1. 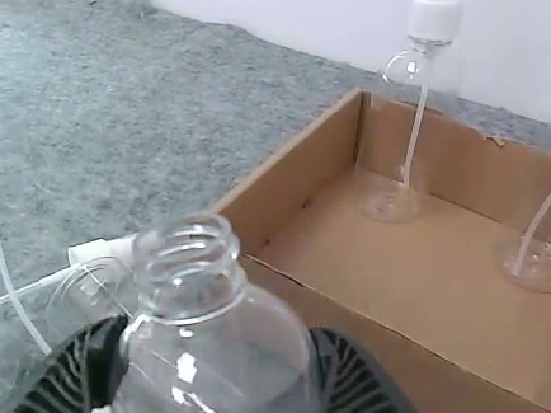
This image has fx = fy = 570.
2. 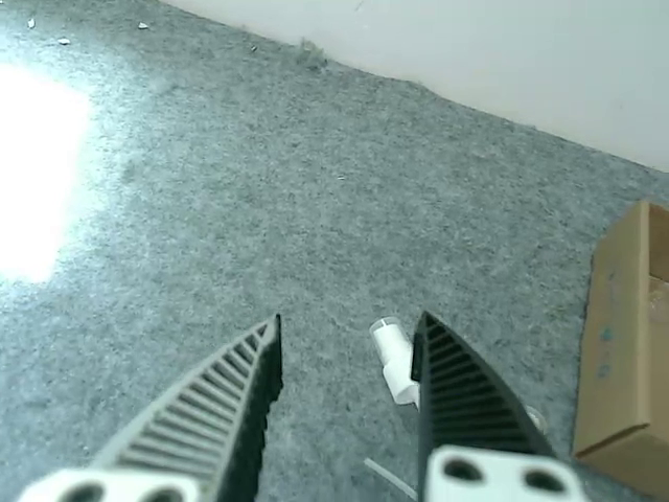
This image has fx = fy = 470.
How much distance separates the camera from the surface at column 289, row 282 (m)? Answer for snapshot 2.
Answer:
0.249 meters
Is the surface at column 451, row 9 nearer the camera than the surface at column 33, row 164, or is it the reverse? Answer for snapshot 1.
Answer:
the surface at column 451, row 9
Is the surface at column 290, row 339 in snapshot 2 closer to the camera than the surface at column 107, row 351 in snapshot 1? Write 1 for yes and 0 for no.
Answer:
0
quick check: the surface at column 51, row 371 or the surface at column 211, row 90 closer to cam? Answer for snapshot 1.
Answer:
the surface at column 51, row 371
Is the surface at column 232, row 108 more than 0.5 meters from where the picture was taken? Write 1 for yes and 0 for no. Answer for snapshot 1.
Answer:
0
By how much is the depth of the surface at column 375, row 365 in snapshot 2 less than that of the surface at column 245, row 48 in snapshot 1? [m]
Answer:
0.235 meters
